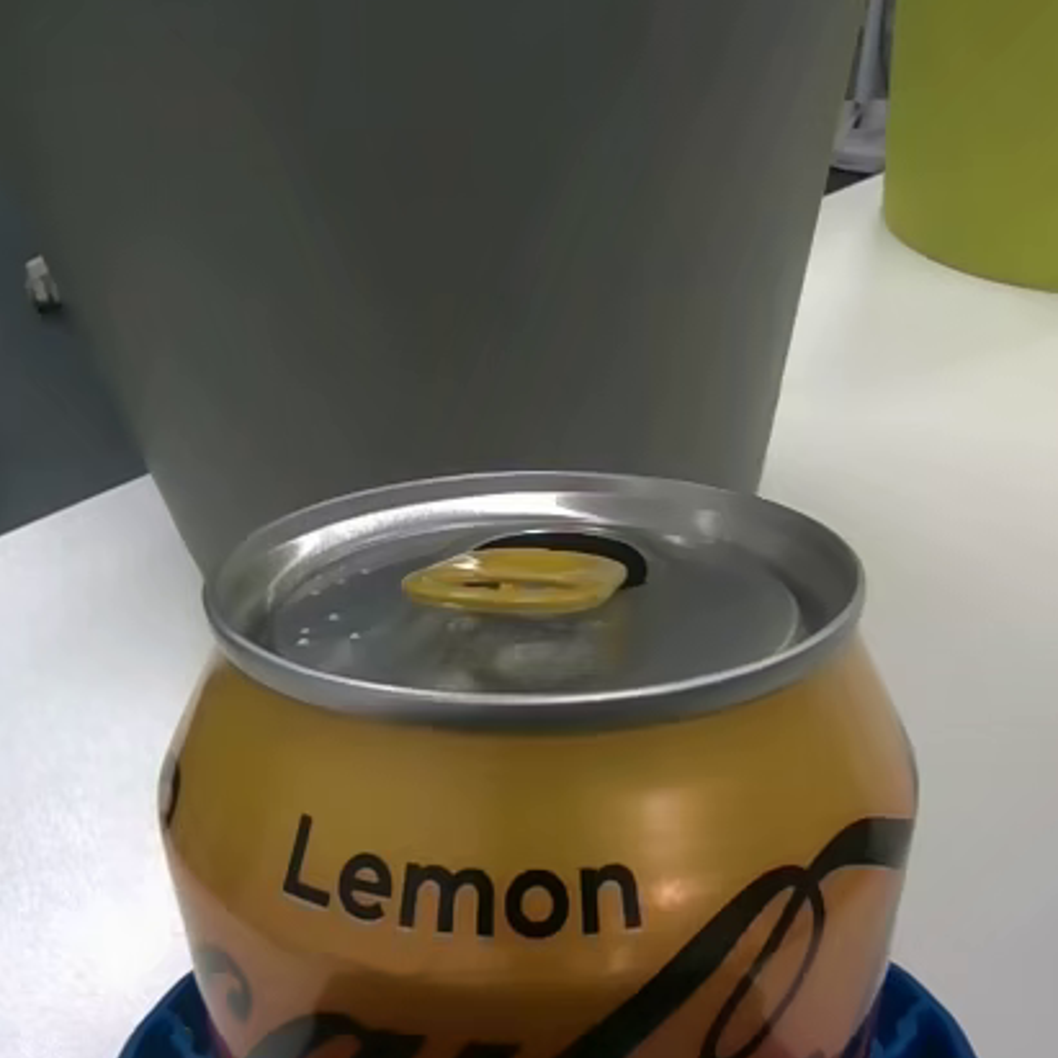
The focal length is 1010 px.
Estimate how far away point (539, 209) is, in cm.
16.0
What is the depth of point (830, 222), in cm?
45.6
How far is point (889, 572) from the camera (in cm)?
27.2
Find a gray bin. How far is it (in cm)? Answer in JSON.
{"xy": [305, 150], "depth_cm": 14.8}
